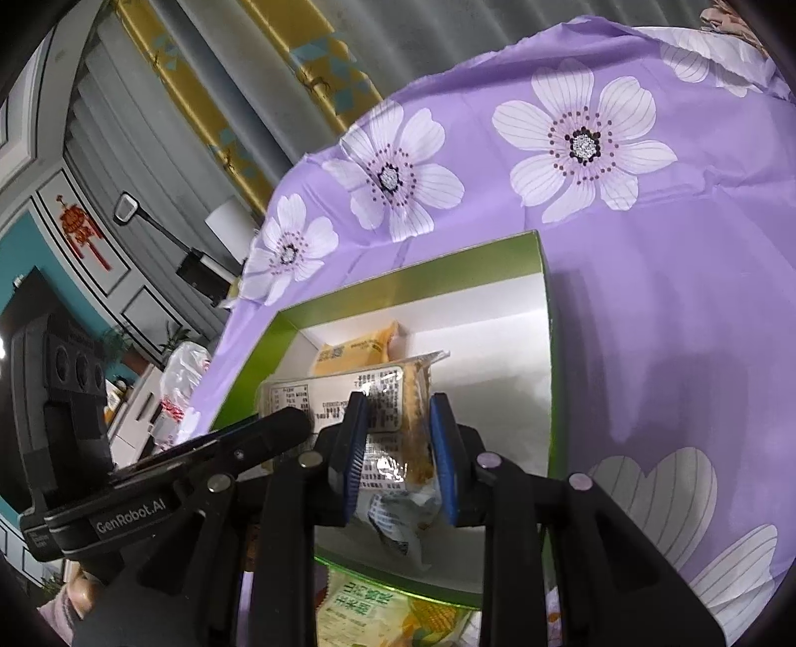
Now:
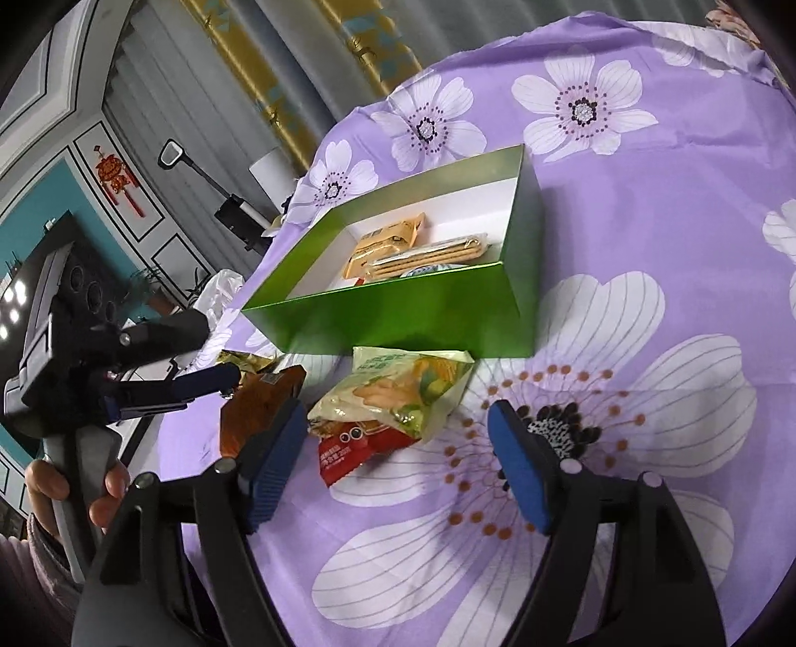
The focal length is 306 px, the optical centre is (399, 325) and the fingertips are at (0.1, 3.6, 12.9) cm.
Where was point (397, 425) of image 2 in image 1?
out of view
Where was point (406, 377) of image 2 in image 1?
[396, 641]
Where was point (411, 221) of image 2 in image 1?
[380, 337]
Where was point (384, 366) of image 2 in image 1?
[367, 613]
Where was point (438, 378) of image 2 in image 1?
[432, 632]
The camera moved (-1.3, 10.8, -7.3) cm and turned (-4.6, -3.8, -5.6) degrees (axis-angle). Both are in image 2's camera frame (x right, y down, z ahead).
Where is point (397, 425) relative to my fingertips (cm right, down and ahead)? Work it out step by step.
Same point in image 1: out of view, so can't triangulate
Depth by eye ≈ 14.2 cm
Right of the camera ≈ -0.1 cm
Down from the camera ≈ 4.8 cm
Offset = (right, down, depth) - fingertips = (-0.1, 4.8, 14.2) - (0.1, 3.6, 12.9) = (-0.2, 1.2, 1.3) cm
Between the fingers? maybe
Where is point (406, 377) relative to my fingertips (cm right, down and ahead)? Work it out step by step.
Same point in image 1: (396, 641)
Lens distortion: too large to triangulate
Depth by eye ≈ 16.2 cm
Right of the camera = (x - centre x) * depth / focal length = (406 - 399) * 16.2 / 306 = 0.4 cm
Down from the camera = (y - centre y) * depth / focal length = (377 - 325) * 16.2 / 306 = 2.8 cm
Offset = (right, down, depth) - fingertips = (0.4, 2.8, 16.2) - (0.1, 3.6, 12.9) = (0.3, -0.8, 3.3) cm
Between the fingers? no
